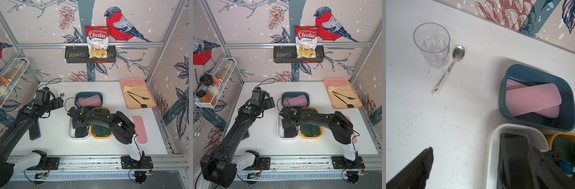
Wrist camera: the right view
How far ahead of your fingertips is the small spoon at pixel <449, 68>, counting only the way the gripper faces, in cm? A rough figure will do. 27
